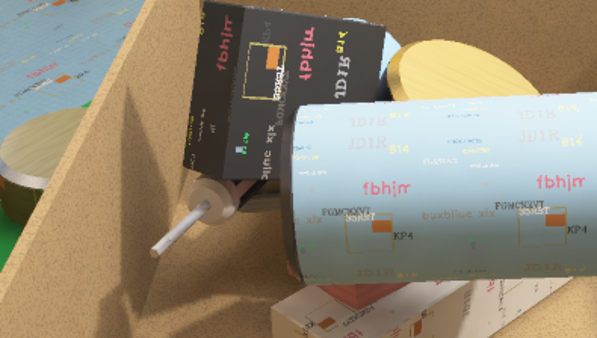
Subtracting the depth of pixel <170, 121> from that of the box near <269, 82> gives -12 centimeters.
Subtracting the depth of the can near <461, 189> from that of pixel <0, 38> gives 225 centimeters.
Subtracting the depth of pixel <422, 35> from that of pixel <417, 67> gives -16 centimeters.
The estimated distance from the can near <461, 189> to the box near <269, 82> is 11 centimeters.
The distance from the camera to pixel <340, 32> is 48 centimeters.
